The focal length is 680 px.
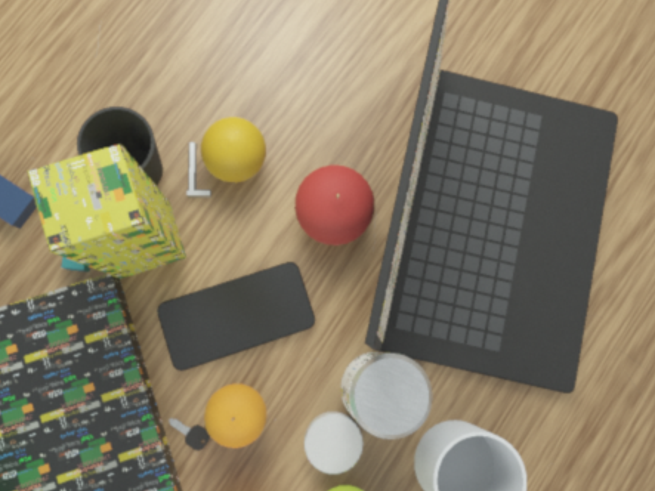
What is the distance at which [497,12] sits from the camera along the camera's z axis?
2.544 ft

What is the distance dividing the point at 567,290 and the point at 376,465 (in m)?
0.27

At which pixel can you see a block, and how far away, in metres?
(2,197), 0.693 metres

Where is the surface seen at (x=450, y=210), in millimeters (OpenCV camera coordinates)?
(132, -37, 726)

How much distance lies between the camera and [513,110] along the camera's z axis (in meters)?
0.75

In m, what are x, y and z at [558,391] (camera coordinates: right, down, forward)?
(0.241, 0.152, 0.708)

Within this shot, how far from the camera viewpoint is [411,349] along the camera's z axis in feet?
2.31

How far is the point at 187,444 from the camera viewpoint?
2.258 ft

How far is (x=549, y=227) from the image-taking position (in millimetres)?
731

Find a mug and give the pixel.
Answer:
(472, 478)

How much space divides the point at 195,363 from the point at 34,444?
0.536 ft

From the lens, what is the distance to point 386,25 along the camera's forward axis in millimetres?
766

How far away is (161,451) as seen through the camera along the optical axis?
0.66 m

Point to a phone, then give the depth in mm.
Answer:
(235, 315), 703 mm

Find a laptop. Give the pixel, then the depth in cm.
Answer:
(493,227), 72.6 cm

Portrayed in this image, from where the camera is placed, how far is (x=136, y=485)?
0.65 metres
